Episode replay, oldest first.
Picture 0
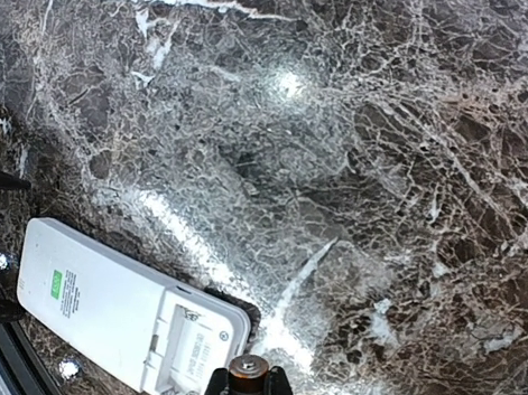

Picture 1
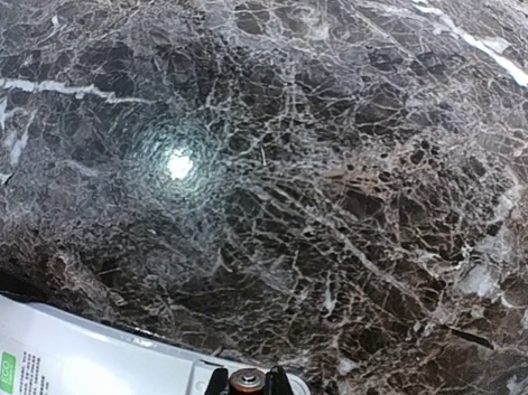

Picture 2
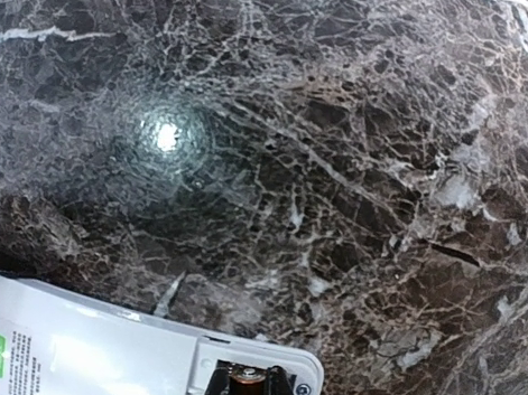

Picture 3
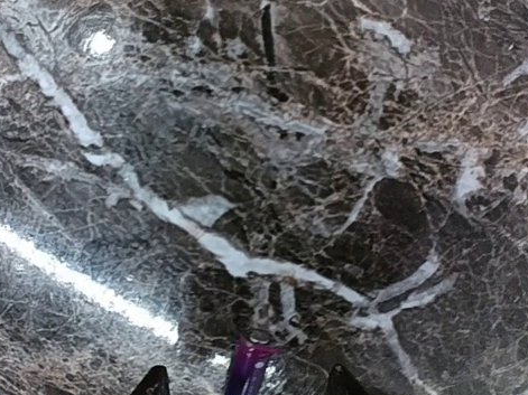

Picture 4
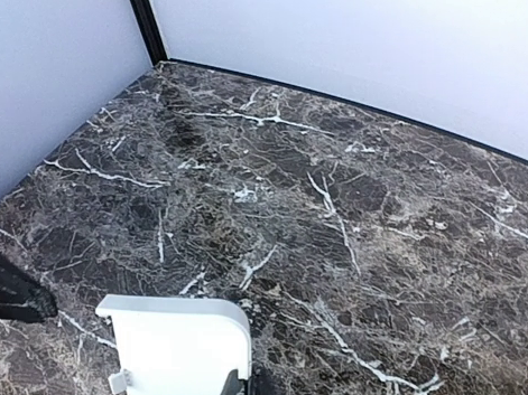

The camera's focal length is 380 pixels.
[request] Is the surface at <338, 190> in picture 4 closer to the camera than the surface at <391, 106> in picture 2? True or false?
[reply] False
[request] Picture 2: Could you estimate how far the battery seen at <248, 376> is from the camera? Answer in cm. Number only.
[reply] 8.9
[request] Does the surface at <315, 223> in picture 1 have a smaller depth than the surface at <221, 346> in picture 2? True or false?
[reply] False
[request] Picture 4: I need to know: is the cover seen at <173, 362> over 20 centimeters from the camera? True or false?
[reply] False
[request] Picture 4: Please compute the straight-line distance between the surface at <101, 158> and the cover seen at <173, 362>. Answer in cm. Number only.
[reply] 59.1
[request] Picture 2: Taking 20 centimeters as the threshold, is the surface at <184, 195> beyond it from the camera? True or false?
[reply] False
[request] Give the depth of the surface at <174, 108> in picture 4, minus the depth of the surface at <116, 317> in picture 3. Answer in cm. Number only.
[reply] 56.9
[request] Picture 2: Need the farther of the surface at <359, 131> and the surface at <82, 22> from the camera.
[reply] surface at <82, 22>
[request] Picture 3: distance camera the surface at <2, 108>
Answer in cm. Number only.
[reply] 9.7
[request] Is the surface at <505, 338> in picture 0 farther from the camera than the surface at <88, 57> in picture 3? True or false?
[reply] True
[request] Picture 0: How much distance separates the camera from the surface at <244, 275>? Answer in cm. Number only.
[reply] 15.5
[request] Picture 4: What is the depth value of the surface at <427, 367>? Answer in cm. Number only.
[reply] 34.3
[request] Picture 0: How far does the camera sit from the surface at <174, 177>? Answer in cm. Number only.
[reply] 17.2
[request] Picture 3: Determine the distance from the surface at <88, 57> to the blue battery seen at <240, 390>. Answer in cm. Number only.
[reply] 10.7
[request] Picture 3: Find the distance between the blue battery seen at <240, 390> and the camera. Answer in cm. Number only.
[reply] 10.6
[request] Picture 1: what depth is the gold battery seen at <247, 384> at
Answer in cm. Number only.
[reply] 8.5
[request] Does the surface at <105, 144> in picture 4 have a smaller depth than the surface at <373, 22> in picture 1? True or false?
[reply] False
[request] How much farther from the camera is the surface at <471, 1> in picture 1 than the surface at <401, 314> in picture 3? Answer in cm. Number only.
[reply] 3.1
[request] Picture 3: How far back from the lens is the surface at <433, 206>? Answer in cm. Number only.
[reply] 10.1
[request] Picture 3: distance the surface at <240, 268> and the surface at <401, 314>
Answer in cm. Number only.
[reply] 5.1
